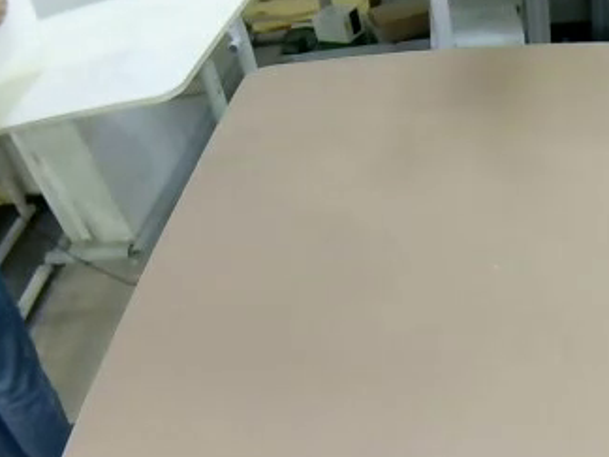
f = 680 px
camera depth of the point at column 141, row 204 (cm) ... 251.4
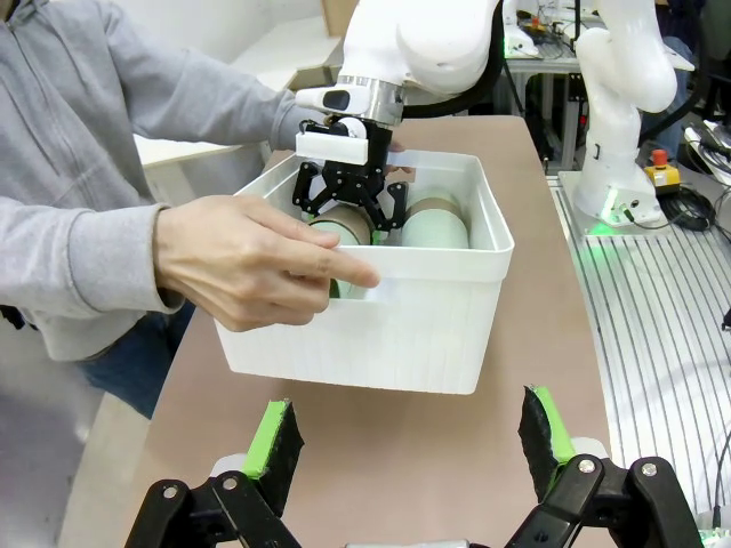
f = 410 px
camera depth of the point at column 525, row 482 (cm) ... 39.1
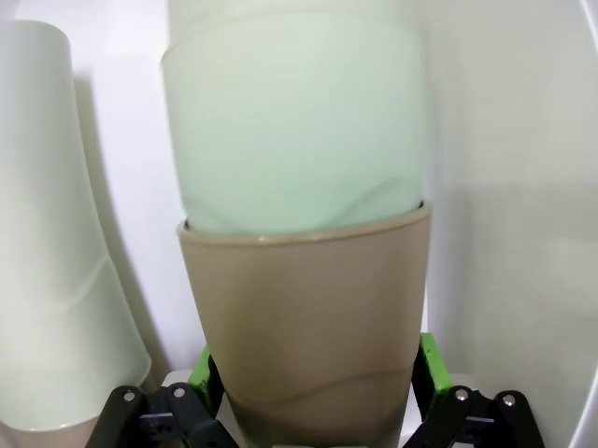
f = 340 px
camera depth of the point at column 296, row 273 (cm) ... 6.3
